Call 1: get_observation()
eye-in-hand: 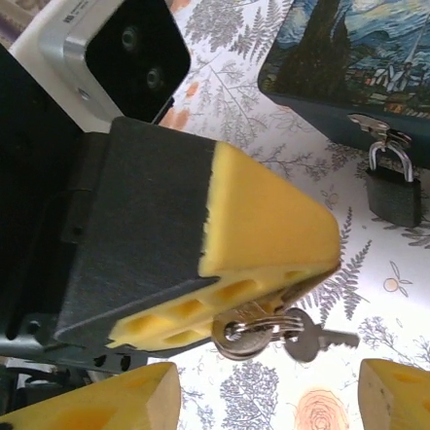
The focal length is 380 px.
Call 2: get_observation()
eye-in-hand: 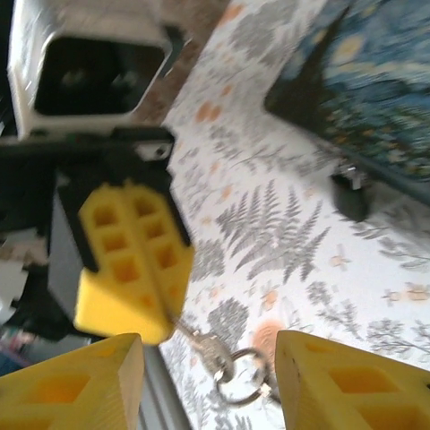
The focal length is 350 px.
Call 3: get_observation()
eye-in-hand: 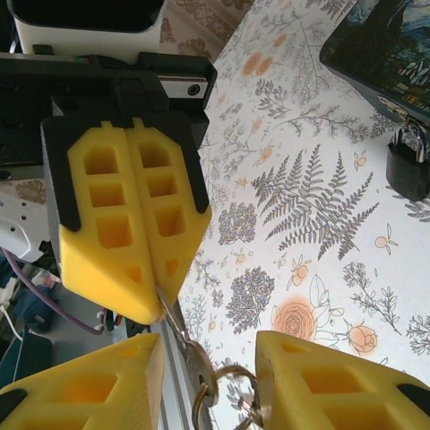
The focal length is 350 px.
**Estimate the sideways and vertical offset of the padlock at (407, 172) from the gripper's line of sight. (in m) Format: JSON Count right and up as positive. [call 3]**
{"right_m": 0.13, "up_m": 0.00}

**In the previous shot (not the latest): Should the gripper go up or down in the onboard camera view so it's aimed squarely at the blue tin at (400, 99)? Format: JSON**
{"value": "up"}

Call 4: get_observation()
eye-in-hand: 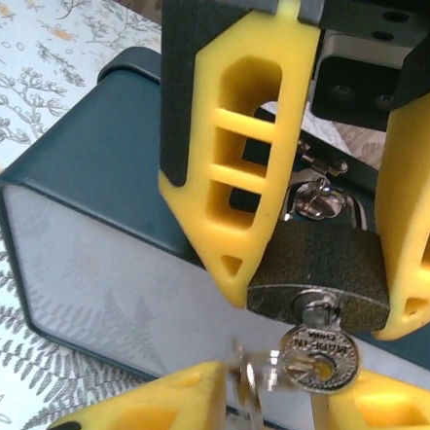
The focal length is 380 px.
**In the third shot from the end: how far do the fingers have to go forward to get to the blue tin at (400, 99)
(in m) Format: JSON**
{"value_m": 0.13}

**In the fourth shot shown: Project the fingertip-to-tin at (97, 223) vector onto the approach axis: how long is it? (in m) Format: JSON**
{"value_m": 0.03}

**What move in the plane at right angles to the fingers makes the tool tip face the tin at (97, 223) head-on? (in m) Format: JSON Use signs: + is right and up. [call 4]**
{"right_m": -0.05, "up_m": 0.03}

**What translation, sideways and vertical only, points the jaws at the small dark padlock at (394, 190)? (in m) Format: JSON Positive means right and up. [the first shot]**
{"right_m": 0.07, "up_m": 0.01}

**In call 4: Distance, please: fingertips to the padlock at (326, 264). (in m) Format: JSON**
{"value_m": 0.03}

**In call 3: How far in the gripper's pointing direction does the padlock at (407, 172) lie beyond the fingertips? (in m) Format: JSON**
{"value_m": 0.14}

